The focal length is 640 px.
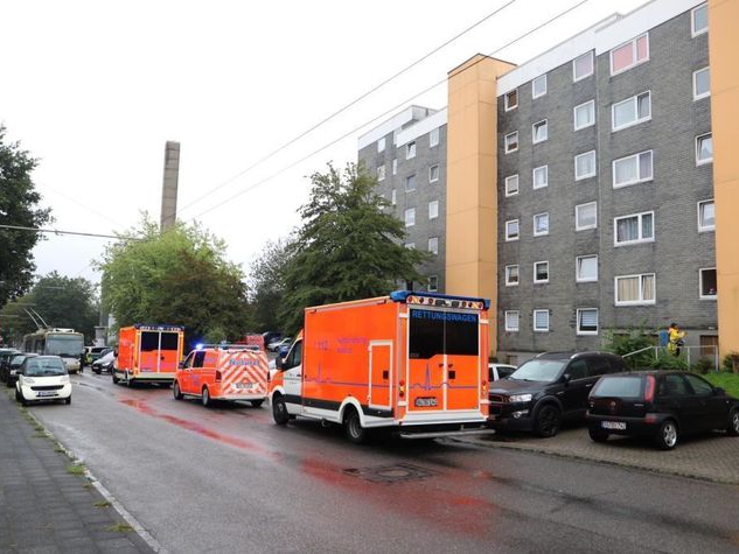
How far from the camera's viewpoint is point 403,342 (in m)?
11.6

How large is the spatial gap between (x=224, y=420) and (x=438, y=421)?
23.9ft

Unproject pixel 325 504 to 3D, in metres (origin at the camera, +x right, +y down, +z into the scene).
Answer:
(-0.53, 2.71, 7.56)

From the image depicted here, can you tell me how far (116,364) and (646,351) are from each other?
78.2 feet

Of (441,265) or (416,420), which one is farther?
(441,265)

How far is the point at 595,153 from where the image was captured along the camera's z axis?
30.2 m

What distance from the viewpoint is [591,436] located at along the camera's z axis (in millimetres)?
12755

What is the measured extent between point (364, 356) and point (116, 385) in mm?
22772

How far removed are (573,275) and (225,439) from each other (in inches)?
866

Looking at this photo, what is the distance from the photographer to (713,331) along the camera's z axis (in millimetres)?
23880

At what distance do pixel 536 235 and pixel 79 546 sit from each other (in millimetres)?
30500

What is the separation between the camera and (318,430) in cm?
1490

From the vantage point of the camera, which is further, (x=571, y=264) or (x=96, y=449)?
(x=571, y=264)

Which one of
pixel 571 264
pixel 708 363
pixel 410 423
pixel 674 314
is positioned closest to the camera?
pixel 410 423

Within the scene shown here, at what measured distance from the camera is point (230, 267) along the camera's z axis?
5248 cm

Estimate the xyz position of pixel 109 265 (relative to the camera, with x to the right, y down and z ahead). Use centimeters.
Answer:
(-2235, -100, 5428)

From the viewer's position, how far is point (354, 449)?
12051 millimetres

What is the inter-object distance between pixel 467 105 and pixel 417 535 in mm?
33381

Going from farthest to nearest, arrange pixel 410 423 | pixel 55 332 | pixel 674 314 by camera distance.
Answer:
pixel 55 332
pixel 674 314
pixel 410 423

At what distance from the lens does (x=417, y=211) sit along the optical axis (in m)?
43.3

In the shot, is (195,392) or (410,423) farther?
(195,392)

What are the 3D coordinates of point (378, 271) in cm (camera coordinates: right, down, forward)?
(51, -32, 3520)

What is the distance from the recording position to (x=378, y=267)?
116ft
